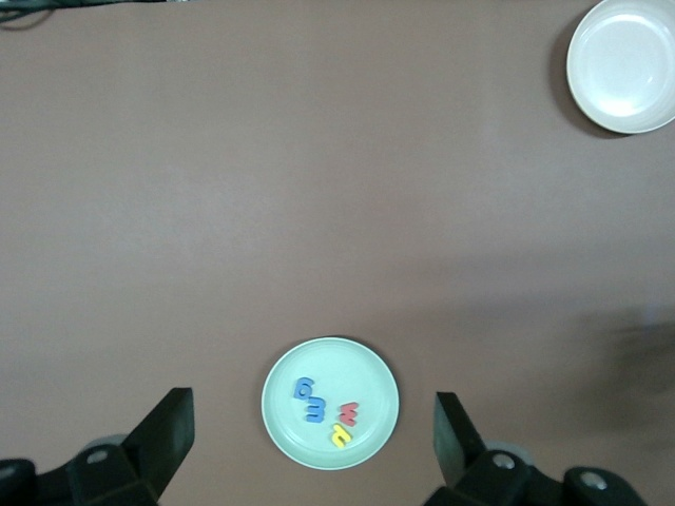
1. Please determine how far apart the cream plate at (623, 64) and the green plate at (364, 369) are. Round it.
The real-world distance between the cream plate at (623, 64) and the green plate at (364, 369) is approximately 60 cm.
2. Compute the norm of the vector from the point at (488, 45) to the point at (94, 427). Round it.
Measured in 3D, the distance from the point at (488, 45) to the point at (94, 427) is 82 cm.
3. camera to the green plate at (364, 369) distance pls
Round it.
From the viewpoint of this photo, the green plate at (364, 369) is 61 cm away.
